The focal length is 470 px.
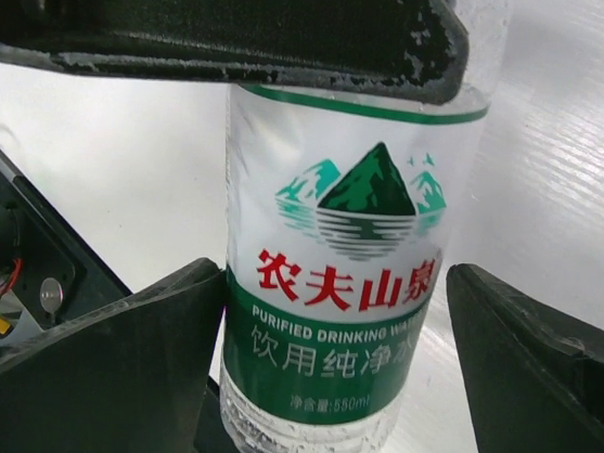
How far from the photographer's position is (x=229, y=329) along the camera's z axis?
134 millimetres

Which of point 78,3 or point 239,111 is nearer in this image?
point 78,3

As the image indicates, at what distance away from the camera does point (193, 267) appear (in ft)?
0.441

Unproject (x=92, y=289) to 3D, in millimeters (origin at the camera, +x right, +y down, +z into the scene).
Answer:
(-170, 52, 399)

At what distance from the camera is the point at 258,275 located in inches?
4.55

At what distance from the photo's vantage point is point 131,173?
0.382 m

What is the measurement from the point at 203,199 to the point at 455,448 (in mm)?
228

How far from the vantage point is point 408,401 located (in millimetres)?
263

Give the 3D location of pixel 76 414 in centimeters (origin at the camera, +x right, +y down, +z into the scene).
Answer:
(-3.3, 2.8, 7.3)

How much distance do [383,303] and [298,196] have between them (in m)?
0.034

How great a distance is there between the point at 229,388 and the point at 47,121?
0.393 metres

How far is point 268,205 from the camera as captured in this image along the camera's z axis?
10.5cm

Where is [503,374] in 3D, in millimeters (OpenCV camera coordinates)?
(43, 31, 96)

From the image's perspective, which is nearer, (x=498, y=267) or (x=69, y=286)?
(x=498, y=267)

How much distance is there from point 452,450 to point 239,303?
0.616 feet

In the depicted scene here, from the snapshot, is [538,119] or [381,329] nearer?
[381,329]

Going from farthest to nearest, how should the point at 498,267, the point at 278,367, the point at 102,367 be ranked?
1. the point at 498,267
2. the point at 278,367
3. the point at 102,367

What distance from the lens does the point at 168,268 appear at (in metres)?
0.360

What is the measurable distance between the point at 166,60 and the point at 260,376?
0.274ft

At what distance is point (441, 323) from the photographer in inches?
9.97

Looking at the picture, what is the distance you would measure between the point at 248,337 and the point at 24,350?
56 mm

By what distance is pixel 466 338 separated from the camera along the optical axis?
0.411ft

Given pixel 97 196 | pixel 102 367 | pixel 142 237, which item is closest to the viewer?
pixel 102 367
